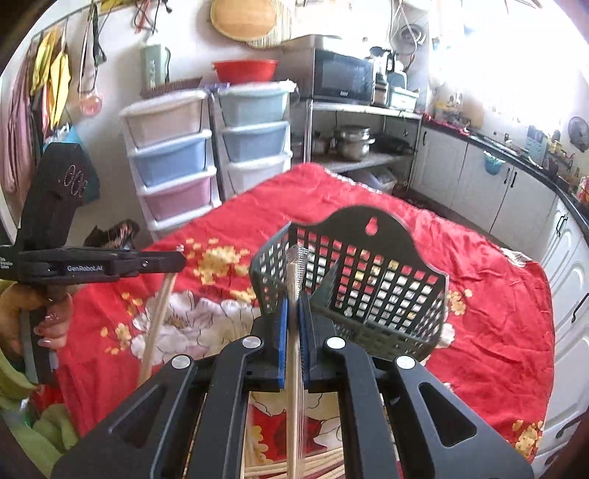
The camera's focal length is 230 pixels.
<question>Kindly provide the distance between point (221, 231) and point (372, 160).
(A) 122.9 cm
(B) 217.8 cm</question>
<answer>(A) 122.9 cm</answer>
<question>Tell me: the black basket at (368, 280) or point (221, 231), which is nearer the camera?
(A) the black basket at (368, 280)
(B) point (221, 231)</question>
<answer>(A) the black basket at (368, 280)</answer>
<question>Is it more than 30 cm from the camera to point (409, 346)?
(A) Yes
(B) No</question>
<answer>(B) No</answer>
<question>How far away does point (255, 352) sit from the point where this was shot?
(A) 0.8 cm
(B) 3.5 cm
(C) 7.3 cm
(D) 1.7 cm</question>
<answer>(C) 7.3 cm</answer>
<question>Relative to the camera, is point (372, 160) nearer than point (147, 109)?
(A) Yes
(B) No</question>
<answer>(B) No</answer>
